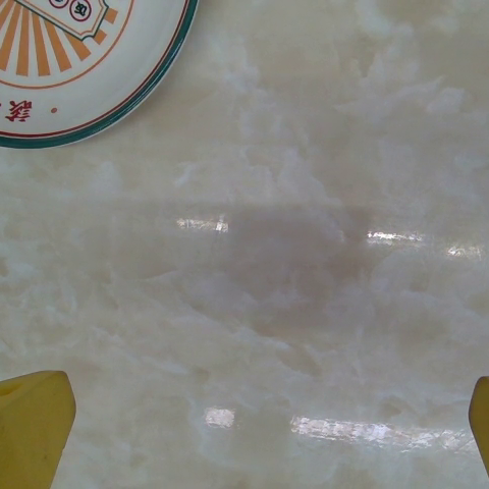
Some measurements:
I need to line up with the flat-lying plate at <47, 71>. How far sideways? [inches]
5.1 inches left
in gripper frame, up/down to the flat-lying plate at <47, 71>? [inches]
2.5 inches up
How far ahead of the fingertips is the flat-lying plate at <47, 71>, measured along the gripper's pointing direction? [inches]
roughly 7.1 inches
